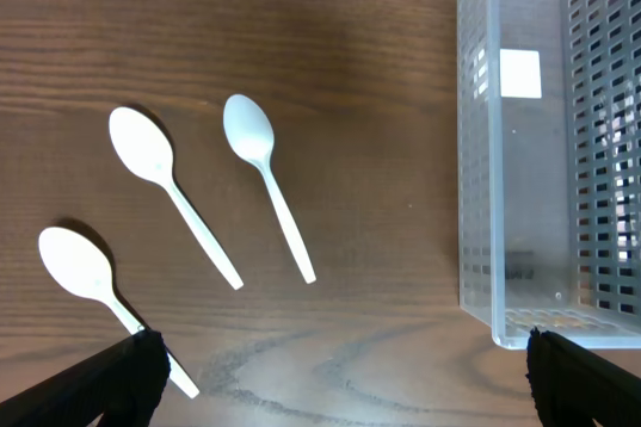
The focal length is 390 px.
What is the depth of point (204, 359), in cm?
30.4
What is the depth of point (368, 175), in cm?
33.0
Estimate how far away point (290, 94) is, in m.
0.329
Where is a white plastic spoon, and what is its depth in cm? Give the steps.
Position in the image: (140, 142)
Opposite edges: (117, 109), (237, 289)
Size in the image = √((237 − 117)² + (289 − 109)²) = 216 px
Actual size ≈ 17.0 cm
Distance = focal length × actual size / size in the image = 390 × 17.0 / 216 = 30.7 cm
